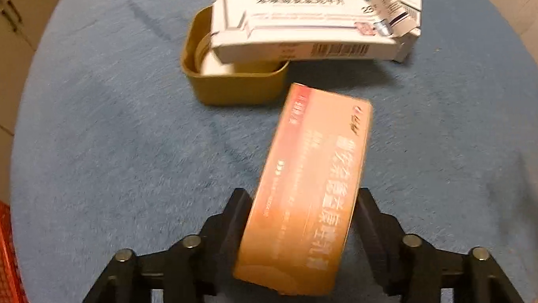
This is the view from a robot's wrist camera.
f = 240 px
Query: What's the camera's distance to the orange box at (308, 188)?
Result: 0.098 meters
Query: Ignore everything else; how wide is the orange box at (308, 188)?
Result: 0.042 meters
